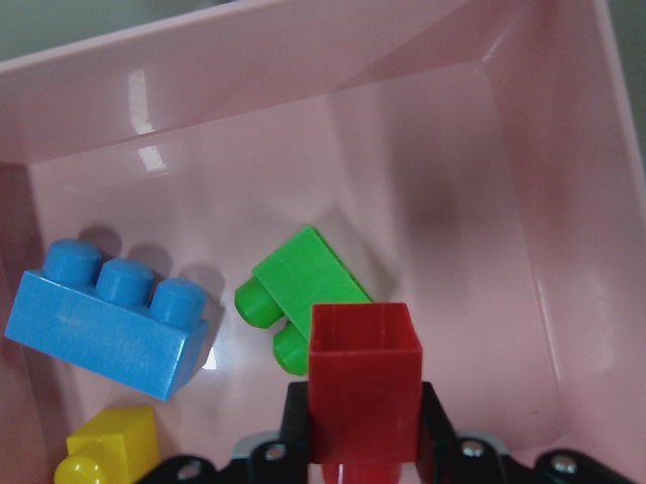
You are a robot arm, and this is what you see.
Q: Calculate the end-effector-frame translation, excluding approach, that aligns the gripper with the yellow block located at (113,449).
a) 11.9 cm left, 5.6 cm down
b) 11.9 cm left, 5.6 cm up
c) 11.9 cm right, 5.6 cm up
d) 11.9 cm right, 5.6 cm down
A: a
Q: The red block located at (364,387) is how far from the camera?
a) 13.2 cm
b) 59.0 cm
c) 124.8 cm
d) 27.9 cm
A: a
Q: By how much should the gripper move forward to bring its tips level with the yellow block located at (113,449)?
a) 7.1 cm
b) 10.1 cm
c) 5.0 cm
A: a
